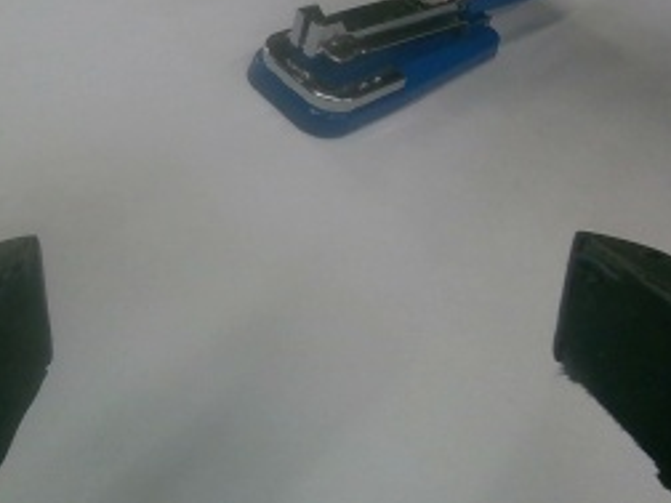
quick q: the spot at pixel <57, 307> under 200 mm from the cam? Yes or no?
Yes.
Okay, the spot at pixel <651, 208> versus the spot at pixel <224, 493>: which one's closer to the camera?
The spot at pixel <224, 493>.
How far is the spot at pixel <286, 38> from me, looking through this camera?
250 mm.
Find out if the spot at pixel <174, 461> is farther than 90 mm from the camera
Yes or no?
Yes.
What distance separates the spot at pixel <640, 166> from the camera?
283 mm.
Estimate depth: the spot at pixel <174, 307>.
177 mm.
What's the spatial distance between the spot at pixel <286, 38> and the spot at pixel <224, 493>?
186 mm.
